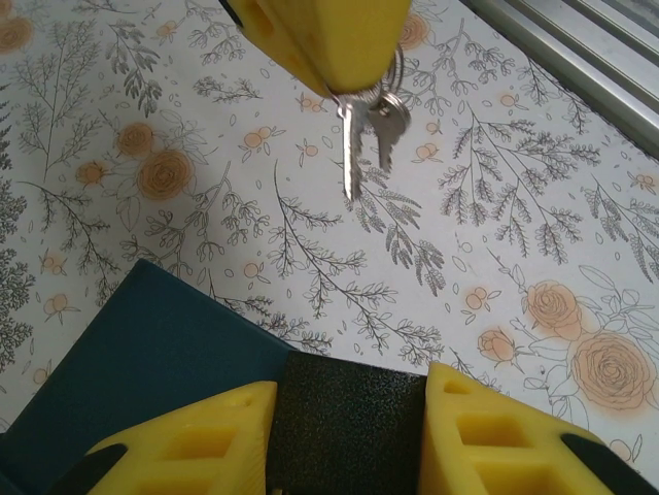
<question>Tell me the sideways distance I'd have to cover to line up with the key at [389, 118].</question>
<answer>0.014 m to the right</answer>
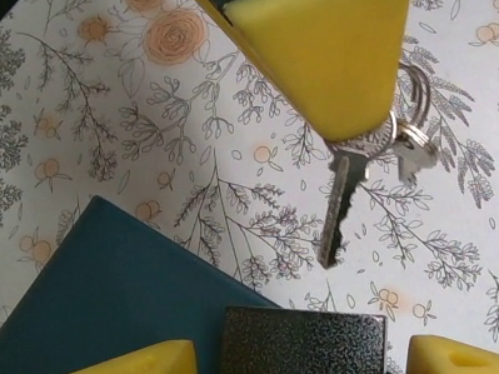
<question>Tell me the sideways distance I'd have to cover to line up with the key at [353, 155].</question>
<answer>0.012 m to the right</answer>
